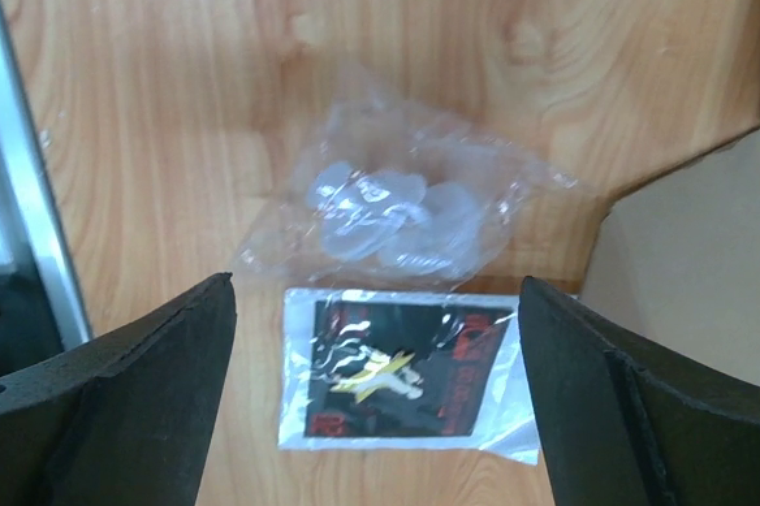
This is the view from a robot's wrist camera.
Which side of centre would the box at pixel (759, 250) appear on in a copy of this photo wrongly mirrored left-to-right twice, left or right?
right
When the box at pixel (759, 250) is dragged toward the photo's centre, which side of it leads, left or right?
left
